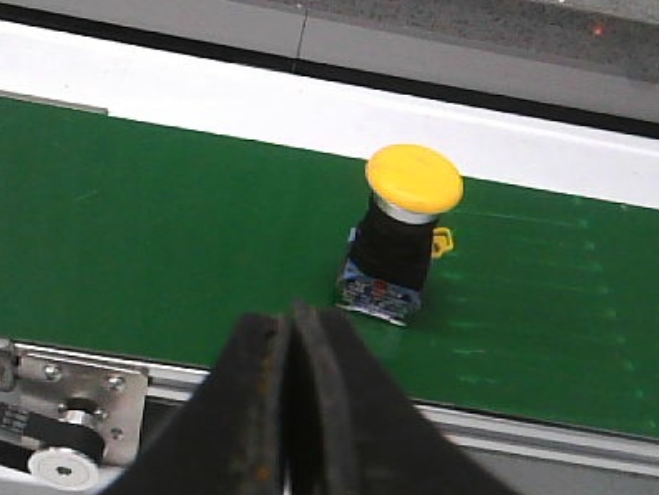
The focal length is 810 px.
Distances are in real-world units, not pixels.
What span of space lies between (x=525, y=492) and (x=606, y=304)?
9.6 centimetres

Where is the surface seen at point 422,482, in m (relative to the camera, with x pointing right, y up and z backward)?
(0.008, -0.021, -0.075)

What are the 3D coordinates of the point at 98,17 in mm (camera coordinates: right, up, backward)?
(-172, 171, -589)

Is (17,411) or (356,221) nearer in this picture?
(17,411)

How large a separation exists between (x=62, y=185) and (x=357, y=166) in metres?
0.151

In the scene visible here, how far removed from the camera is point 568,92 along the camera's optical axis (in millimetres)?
616

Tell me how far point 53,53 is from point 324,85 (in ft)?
0.651

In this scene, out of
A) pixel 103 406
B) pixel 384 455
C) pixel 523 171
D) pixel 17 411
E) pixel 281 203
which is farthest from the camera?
pixel 523 171

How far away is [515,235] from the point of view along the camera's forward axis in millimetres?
415

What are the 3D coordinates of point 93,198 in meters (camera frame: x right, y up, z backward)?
(-0.111, 0.023, -0.376)

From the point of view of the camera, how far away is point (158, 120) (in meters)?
0.537

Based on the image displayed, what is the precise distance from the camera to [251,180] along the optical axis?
406mm

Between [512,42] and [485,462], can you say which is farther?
[512,42]

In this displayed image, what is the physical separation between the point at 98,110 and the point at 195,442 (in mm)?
368

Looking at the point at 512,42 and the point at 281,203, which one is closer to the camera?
the point at 281,203

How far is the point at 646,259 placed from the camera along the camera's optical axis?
42.1 cm

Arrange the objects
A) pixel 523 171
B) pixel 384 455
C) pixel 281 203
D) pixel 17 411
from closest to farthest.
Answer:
pixel 384 455
pixel 17 411
pixel 281 203
pixel 523 171

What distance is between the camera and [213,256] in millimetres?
367

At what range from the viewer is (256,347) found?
0.352ft

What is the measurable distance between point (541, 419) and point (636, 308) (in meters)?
0.090

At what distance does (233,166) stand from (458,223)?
0.385ft

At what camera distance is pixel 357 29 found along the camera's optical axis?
0.583m

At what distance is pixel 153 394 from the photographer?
0.331 metres
